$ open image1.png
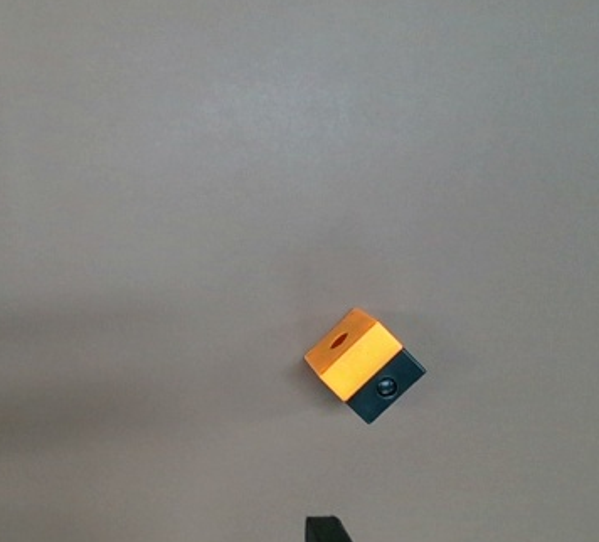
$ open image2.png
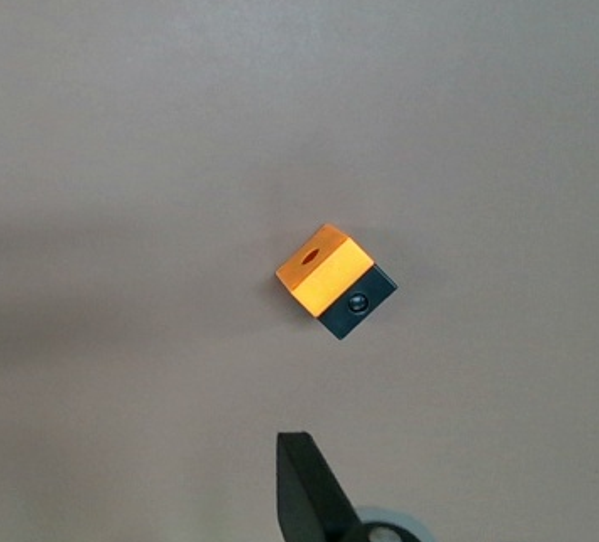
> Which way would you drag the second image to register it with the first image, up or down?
down
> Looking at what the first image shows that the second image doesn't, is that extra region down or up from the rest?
up
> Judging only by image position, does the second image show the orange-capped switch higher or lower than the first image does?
higher
